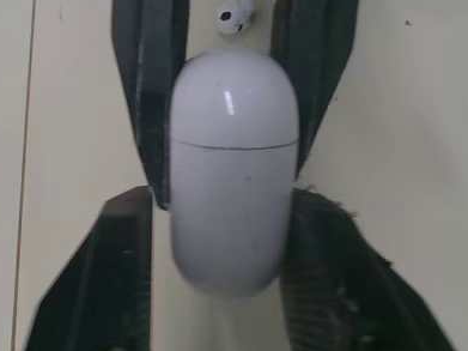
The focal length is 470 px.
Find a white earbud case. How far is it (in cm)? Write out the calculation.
Position in the image: (232, 223)
Edges: (230, 296), (236, 47)
Span in pixels = √((236 − 230)² + (296 − 47)²) = 249 px
Actual span ≈ 4.3 cm
Depth = focal length × actual span ÷ span in pixels = 470 × 4.3 ÷ 249 = 8.1 cm
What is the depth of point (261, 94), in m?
0.075
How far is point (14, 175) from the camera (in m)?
0.261
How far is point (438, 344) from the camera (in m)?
0.063
